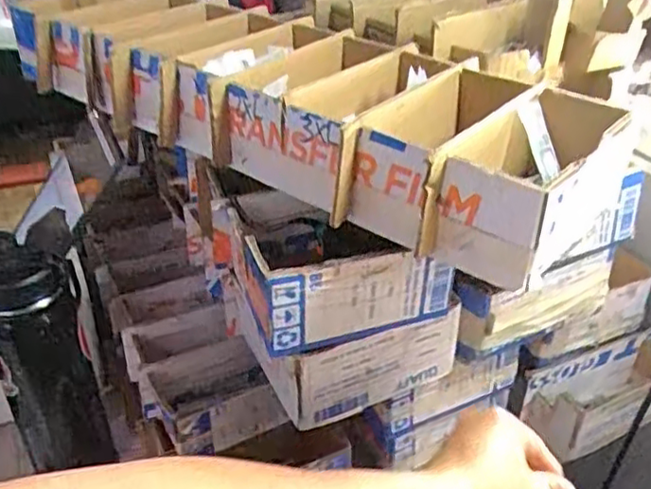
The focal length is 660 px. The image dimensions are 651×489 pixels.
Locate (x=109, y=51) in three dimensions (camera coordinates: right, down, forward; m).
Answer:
(-0.189, -0.168, 0.584)

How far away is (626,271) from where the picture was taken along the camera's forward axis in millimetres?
695

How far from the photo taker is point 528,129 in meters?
0.477

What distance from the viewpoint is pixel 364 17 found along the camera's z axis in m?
0.789

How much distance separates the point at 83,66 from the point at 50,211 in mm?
231

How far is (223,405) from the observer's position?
594 millimetres

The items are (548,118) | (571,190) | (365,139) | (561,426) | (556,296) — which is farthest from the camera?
(561,426)

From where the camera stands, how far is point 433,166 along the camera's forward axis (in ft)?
1.348

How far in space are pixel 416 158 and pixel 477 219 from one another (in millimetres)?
58

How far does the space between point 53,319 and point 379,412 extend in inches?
12.29

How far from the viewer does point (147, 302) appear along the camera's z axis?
734 mm

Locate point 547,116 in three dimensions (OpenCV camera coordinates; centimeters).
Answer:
(17.8, -10.3, 51.8)

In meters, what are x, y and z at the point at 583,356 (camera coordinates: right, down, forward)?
(0.292, 0.127, 0.731)

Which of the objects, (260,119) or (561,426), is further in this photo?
(561,426)

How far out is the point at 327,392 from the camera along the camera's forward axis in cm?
53.9

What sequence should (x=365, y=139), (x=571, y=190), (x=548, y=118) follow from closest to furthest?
(x=571, y=190), (x=365, y=139), (x=548, y=118)

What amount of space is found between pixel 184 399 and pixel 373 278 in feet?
0.902

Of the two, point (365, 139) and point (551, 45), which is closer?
point (365, 139)

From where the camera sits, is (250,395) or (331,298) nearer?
(331,298)

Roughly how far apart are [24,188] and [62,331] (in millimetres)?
869

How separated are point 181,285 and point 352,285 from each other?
0.315m

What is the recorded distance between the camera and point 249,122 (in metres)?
0.538

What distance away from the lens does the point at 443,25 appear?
638mm
